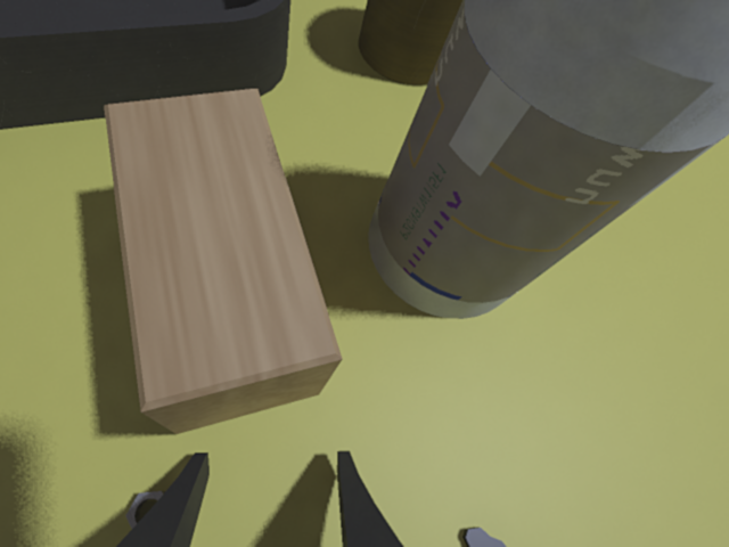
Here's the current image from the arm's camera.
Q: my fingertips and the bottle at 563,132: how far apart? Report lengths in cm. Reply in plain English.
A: The gap between the jaw tips and the bottle at 563,132 is about 10.3 cm.
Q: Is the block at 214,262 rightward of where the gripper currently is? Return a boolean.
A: False
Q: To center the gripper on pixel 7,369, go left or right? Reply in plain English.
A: The side of the gripper that pixel 7,369 is on is the left.
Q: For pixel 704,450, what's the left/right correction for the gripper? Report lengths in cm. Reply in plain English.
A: The side-to-side move that centers the gripper on pixel 704,450 is 13.7 cm to the right.
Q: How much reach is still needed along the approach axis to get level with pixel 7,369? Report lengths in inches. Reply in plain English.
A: Along where the gripper points, the separation between its tips and pixel 7,369 is 0.6 in.
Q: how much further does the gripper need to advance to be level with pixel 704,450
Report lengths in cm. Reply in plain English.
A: The forward distance from the fingertips along the tool axis to pixel 704,450 is 1.6 cm.
